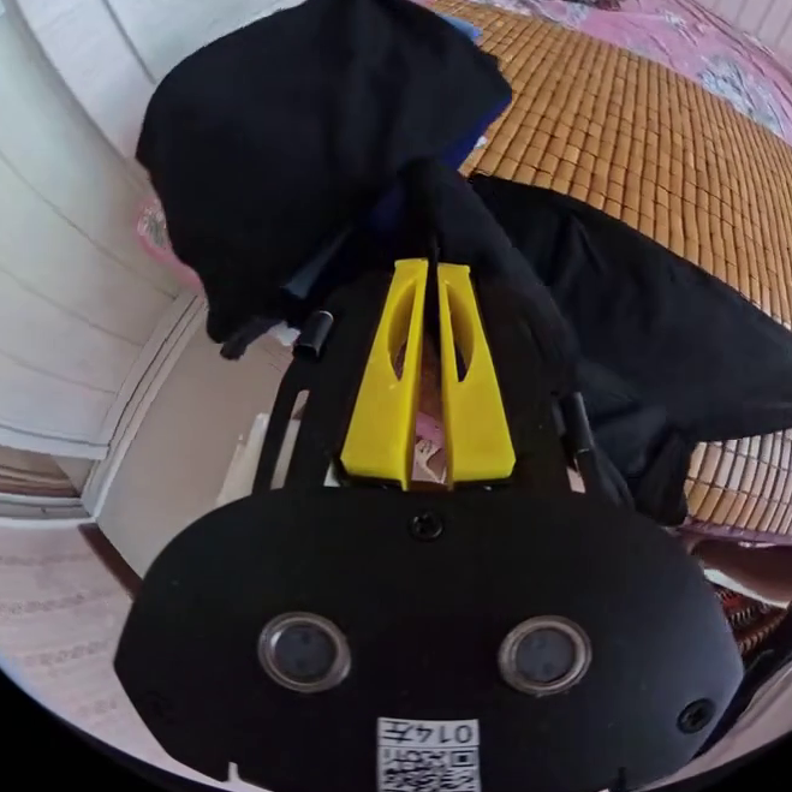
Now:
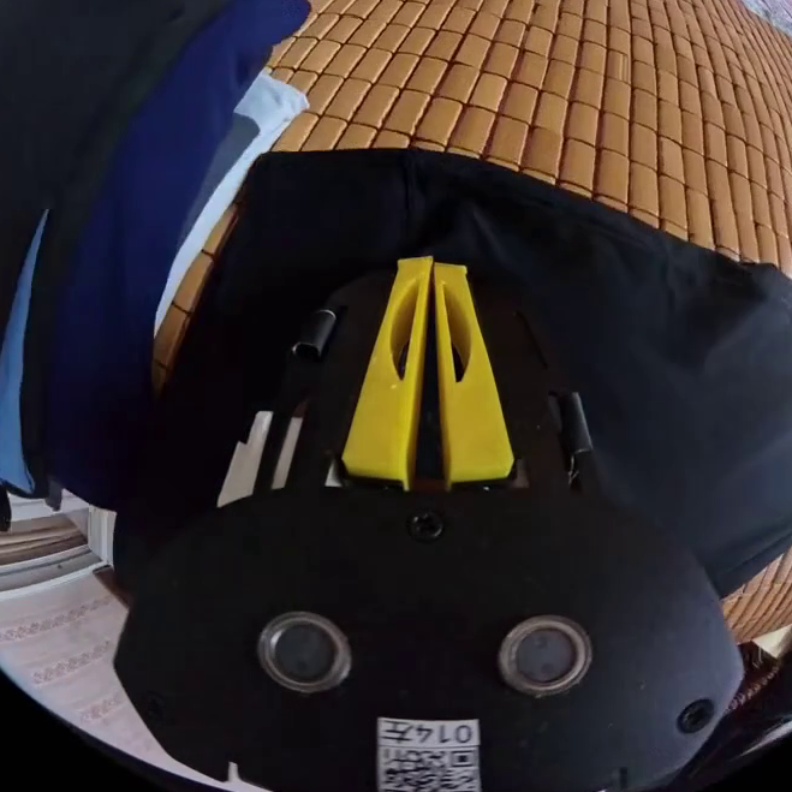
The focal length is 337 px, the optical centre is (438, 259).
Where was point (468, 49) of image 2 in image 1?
[558, 131]
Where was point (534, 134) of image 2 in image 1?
[593, 178]
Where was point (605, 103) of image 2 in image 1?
[626, 170]
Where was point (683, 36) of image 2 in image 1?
[677, 131]
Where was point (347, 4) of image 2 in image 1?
hidden
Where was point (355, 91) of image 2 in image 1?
[502, 142]
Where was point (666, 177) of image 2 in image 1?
[658, 205]
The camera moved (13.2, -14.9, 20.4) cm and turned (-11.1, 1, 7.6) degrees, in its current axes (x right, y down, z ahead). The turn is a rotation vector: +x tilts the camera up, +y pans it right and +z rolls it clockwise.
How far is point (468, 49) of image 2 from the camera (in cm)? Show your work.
Same point in image 1: (558, 131)
Lens distortion: too large to triangulate
Depth by eye: about 27.5 cm
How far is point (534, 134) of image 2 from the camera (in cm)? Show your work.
Same point in image 1: (593, 178)
Lens distortion: too large to triangulate
Depth by eye: about 24.5 cm
